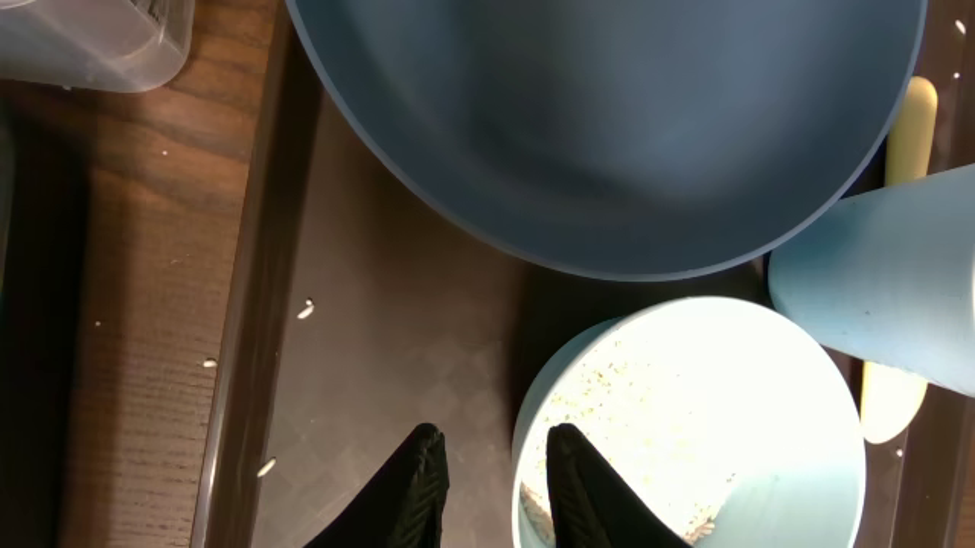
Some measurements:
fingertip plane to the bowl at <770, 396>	2.7 inches
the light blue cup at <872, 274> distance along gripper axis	2.6 inches
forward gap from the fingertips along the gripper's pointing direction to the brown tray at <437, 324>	3.3 inches
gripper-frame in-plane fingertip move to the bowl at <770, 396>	right by 4.0 inches and down by 1.8 inches
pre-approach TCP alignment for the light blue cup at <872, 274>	right by 4.7 inches and up by 0.2 inches
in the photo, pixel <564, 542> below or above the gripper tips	below
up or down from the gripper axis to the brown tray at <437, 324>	down
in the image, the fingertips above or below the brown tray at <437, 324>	below
